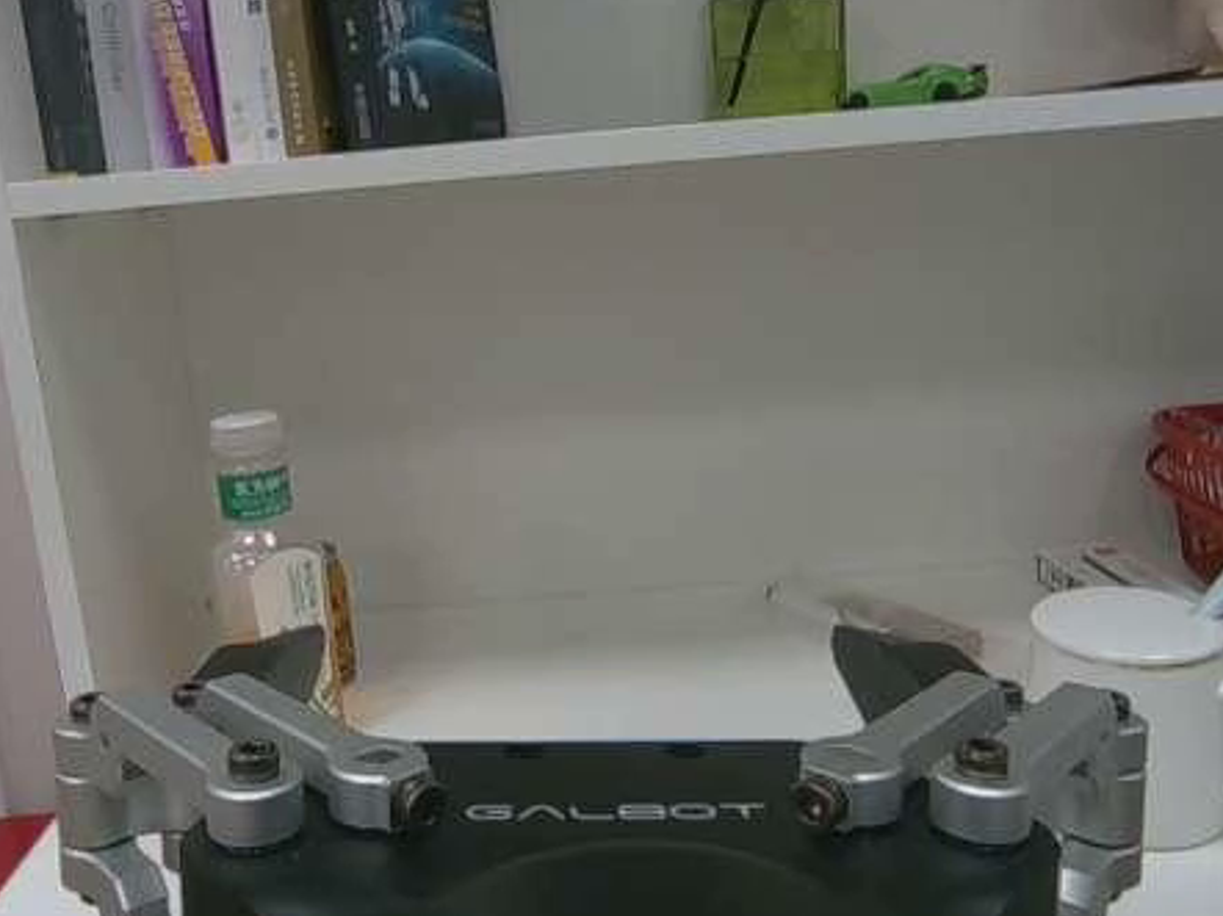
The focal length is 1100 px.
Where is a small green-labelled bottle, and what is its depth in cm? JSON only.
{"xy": [776, 34], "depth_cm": 73.4}
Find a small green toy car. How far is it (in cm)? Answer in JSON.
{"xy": [928, 84], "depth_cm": 59.1}
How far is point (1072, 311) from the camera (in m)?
0.808
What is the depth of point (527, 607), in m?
0.839
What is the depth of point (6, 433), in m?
0.774
